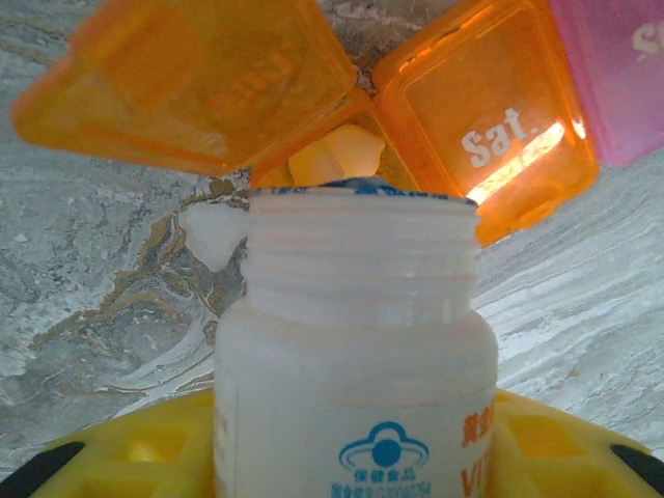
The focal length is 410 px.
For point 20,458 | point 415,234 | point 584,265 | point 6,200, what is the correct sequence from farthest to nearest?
point 20,458 → point 584,265 → point 6,200 → point 415,234

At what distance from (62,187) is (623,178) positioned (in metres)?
0.14

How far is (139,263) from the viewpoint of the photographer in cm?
10.5

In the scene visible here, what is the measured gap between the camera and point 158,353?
121 millimetres

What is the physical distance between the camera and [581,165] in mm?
74

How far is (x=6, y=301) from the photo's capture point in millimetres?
108

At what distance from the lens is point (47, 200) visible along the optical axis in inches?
3.70

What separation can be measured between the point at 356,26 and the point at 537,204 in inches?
1.96

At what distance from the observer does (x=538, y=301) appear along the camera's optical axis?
122 millimetres

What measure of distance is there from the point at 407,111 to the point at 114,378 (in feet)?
0.39

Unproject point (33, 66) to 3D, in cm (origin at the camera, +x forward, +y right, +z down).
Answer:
(7.9, -6.0, -3.6)

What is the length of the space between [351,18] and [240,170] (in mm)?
40

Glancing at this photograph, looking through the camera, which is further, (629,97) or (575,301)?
(575,301)

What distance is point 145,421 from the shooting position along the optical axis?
0.228ft

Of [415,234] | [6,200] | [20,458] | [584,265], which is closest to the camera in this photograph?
[415,234]

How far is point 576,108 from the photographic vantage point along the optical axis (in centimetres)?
6.9

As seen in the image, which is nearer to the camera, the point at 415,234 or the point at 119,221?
the point at 415,234

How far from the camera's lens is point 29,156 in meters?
0.09

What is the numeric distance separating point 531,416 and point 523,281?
2.20 inches

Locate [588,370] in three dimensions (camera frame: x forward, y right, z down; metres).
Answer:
(0.141, 0.088, 0.042)

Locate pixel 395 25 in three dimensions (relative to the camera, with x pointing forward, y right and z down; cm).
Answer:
(8.1, 1.2, -4.5)

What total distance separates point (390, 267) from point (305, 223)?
0.01 m

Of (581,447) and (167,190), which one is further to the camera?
(167,190)
